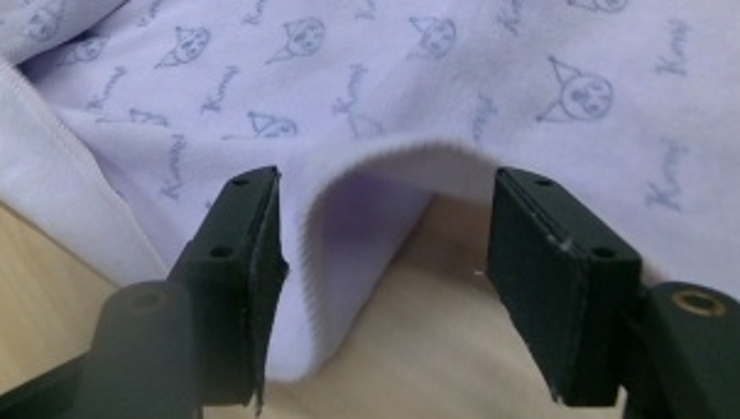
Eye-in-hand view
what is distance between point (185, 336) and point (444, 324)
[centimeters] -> 11.3 cm
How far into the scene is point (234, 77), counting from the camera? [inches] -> 8.5 in
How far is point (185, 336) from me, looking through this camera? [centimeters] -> 6.2 cm
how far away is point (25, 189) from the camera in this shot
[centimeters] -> 19.6 cm
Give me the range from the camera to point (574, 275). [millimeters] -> 73 mm
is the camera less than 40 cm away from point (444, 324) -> yes
